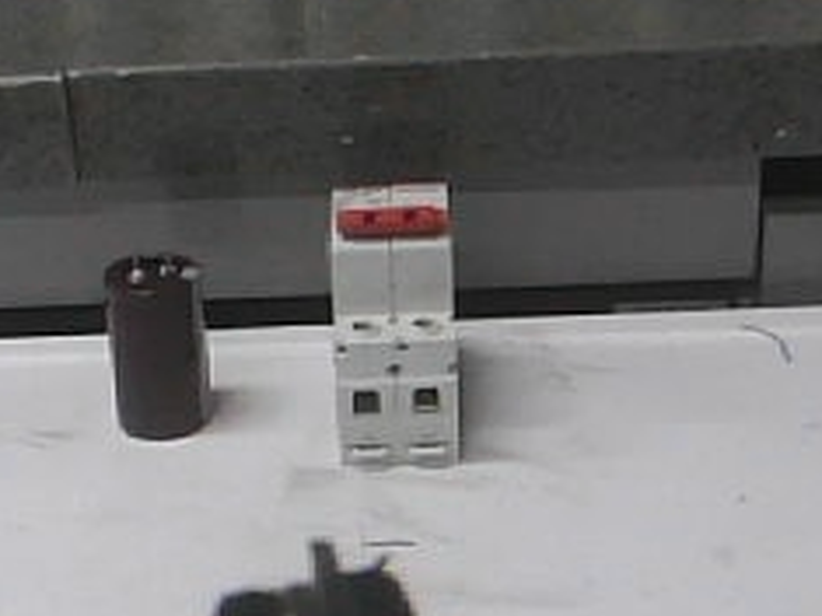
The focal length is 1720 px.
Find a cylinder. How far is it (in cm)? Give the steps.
Pixel: (162, 369)
Edge pixels: (153, 255), (164, 440)
Size in pixels = √((164 − 153)² + (440 − 255)²) = 185 px
Actual size ≈ 5.7 cm
Distance from the camera = focal length × actual size ÷ size in pixels = 1720 × 5.7 ÷ 185 = 53.0 cm
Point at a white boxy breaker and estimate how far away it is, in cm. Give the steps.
Pixel: (386, 229)
Edge pixels: (387, 186), (400, 458)
Size in pixels = √((400 − 387)² + (458 − 186)²) = 272 px
Actual size ≈ 8.0 cm
Distance from the camera = focal length × actual size ÷ size in pixels = 1720 × 8.0 ÷ 272 = 50.6 cm
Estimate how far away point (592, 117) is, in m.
0.562
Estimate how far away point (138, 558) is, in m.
0.476
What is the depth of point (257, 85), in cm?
56.6
